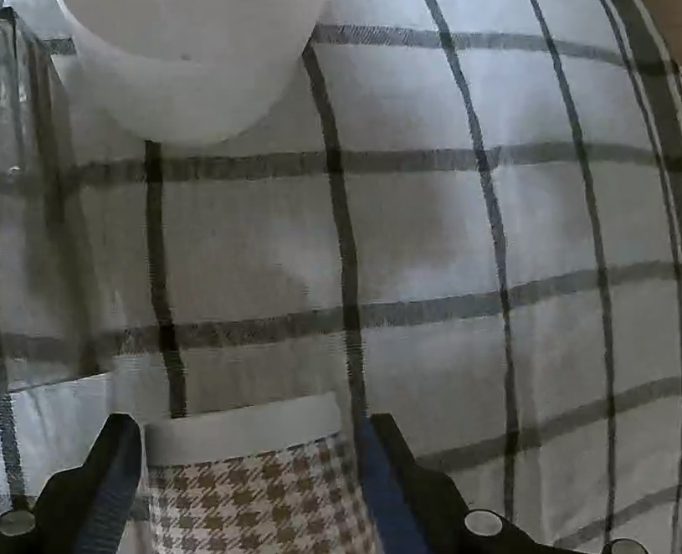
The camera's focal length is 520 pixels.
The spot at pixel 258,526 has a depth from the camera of 9.6 cm.
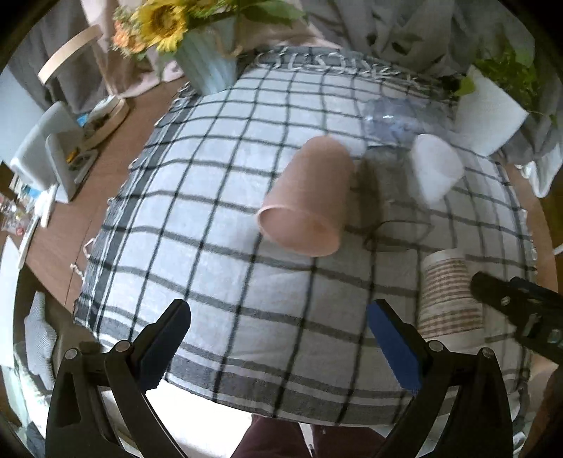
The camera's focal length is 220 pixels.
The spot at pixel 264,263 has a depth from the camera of 20.7 cm.
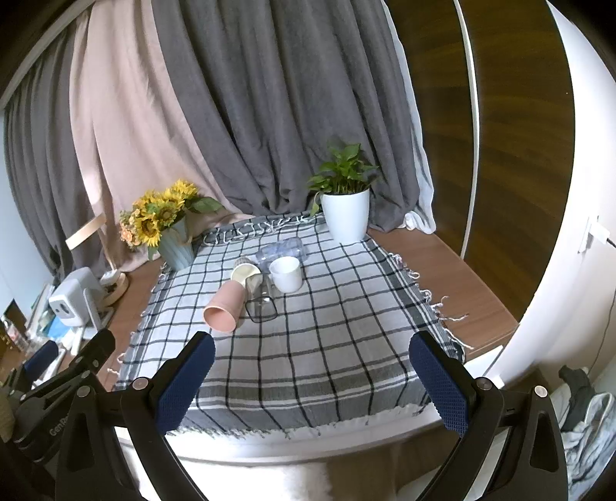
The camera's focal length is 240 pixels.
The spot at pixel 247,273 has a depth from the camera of 53.3 cm.
